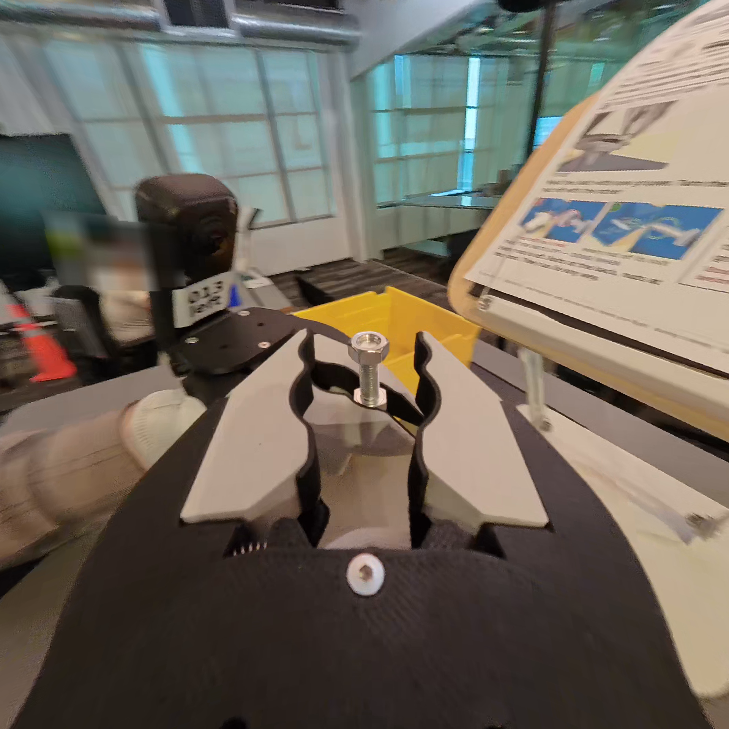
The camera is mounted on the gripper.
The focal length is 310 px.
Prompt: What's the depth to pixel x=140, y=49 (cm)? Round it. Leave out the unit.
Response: 342

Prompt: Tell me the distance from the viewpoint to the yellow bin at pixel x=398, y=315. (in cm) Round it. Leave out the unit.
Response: 53

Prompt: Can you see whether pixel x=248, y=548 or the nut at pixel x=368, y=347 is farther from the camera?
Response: nut at pixel x=368, y=347

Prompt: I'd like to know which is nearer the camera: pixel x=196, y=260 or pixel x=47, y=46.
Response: pixel x=196, y=260

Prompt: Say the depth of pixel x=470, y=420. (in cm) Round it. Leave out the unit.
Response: 9

